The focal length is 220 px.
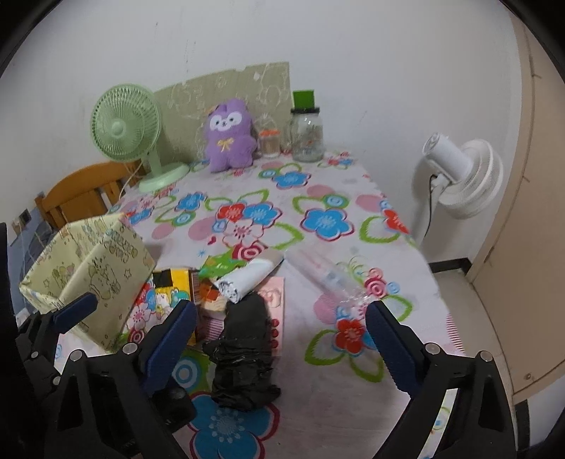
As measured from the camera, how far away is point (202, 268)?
24.1 centimetres

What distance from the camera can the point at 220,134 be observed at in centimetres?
50.0

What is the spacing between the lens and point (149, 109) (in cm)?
37.1

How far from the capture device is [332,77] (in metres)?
0.487

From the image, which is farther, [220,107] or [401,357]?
[220,107]

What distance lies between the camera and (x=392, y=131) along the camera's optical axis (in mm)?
578

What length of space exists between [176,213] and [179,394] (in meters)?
0.389

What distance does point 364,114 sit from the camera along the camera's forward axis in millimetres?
555

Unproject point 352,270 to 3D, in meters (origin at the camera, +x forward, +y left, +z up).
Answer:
(0.248, -0.086, -0.034)

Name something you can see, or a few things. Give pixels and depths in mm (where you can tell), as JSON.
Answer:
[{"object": "white floor fan", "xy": [459, 180], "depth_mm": 472}, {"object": "clear plastic packet", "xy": [328, 275]}]

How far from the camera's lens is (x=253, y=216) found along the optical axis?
14.07 inches

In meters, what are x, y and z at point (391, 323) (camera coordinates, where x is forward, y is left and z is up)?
(0.086, -0.051, -0.038)

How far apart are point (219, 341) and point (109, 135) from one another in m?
0.544

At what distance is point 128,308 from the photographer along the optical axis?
0.221 meters

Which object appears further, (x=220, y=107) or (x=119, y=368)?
(x=220, y=107)

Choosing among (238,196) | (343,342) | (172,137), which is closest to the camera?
(343,342)

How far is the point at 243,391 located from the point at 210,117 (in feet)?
2.039

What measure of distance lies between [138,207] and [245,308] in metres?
0.457
